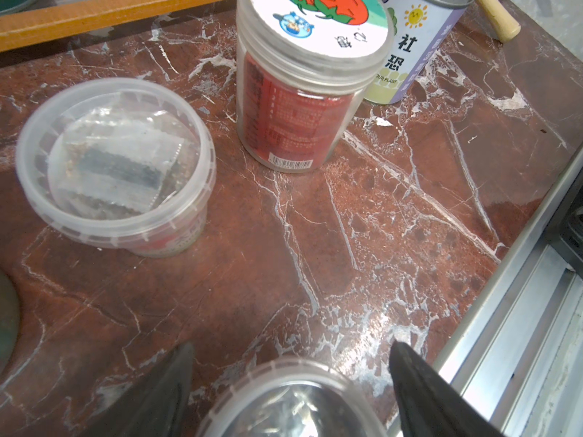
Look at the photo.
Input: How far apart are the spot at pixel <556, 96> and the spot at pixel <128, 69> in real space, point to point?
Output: Roughly 48.9 centimeters
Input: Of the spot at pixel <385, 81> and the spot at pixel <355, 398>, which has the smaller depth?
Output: The spot at pixel <355, 398>
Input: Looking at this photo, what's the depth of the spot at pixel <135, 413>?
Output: Roughly 6.5 centimeters
